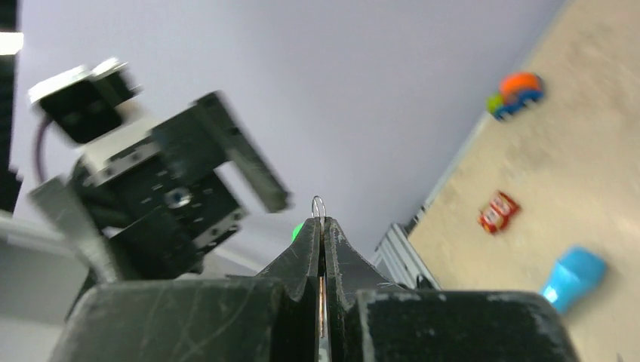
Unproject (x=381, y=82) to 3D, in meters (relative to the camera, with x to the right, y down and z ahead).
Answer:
(0.117, -0.218, 0.694)

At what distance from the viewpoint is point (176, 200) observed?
0.823 feet

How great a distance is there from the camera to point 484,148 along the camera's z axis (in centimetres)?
68.4

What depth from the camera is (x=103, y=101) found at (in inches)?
9.16

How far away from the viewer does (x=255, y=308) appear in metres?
0.03

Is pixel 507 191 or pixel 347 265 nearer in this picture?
pixel 347 265

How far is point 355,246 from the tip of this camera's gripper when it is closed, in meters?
0.76

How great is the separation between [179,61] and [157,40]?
0.163ft

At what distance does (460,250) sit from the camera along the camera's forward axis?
64.7cm

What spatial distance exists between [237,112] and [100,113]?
18.12 inches

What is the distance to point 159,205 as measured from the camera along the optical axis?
0.24 m

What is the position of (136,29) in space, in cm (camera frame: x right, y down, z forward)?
(-34.5, -28.4, 59.2)

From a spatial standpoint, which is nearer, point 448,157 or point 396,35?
point 396,35

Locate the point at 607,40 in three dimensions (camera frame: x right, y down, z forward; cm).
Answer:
(45.6, -23.5, 52.4)

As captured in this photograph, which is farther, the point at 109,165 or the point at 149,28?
the point at 149,28

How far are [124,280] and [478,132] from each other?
0.73m

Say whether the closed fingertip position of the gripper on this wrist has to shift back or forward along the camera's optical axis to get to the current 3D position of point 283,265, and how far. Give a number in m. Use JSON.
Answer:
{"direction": "back", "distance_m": 0.058}

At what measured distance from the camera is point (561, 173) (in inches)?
20.35

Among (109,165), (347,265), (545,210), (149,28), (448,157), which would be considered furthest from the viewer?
(448,157)

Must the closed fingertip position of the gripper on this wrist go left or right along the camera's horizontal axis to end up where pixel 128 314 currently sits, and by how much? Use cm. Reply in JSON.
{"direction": "left", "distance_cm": 1.7}

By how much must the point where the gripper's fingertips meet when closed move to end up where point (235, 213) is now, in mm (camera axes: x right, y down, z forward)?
(-71, -3, 116)

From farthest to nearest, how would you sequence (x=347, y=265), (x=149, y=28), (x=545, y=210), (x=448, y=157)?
(x=448, y=157) → (x=149, y=28) → (x=545, y=210) → (x=347, y=265)

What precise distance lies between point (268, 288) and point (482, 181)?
699 mm

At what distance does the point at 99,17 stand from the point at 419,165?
2.342ft

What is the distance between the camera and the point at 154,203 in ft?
0.81

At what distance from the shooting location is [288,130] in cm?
71.2

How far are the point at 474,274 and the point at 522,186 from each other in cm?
17.9
